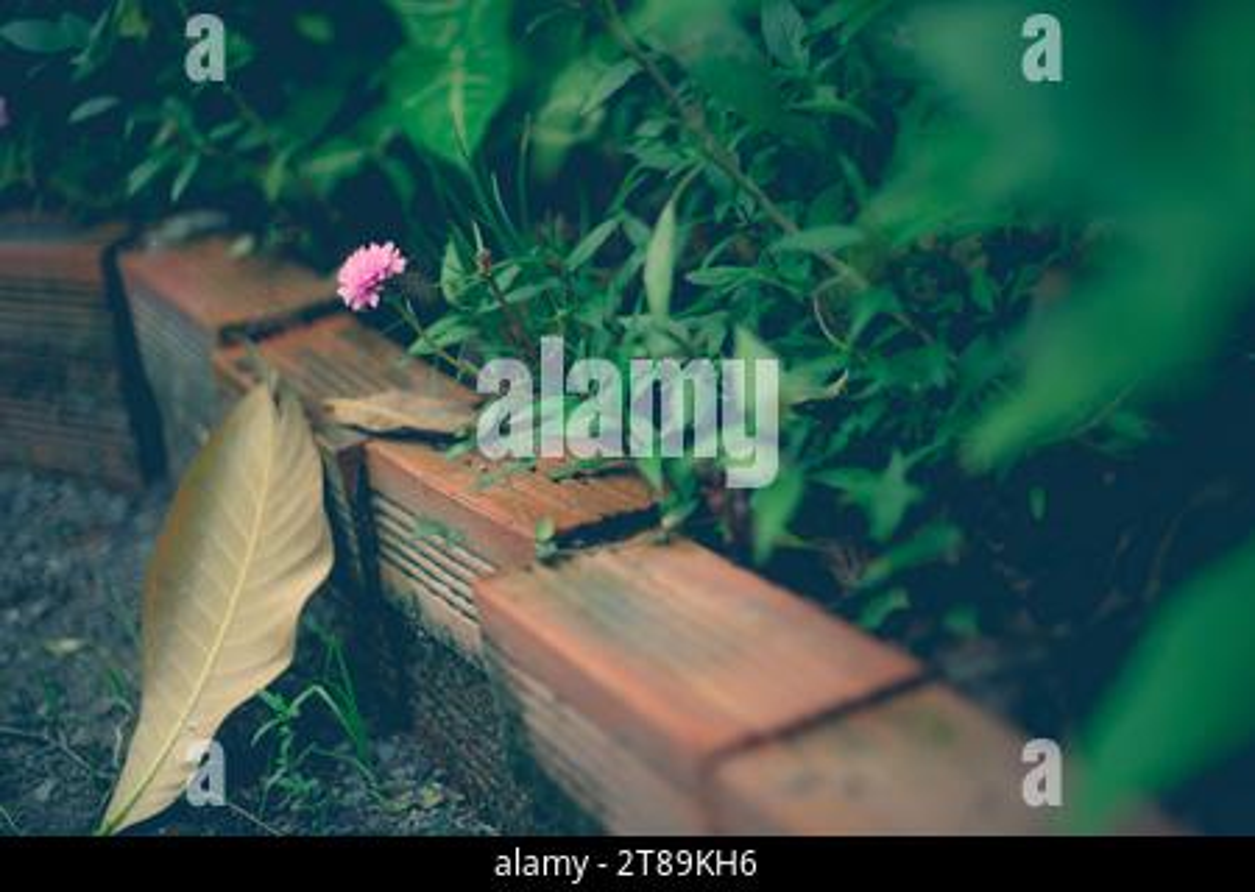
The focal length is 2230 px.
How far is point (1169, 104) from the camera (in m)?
0.637
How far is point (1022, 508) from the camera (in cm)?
93.6
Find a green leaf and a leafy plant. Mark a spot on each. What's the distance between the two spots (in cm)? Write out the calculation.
Green leaf: at (662, 263), depth ≈ 90.9 cm
Leafy plant: at (294, 742), depth ≈ 111.2 cm
Difference in the image plane ≈ 28.7 cm
Depth difference = 111.2 − 90.9 = 20.3 cm
Total distance = √(difference in the image plane² + depth difference²) = √(28.7² + 20.3²) = 35.2 cm
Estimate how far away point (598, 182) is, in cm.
126.4
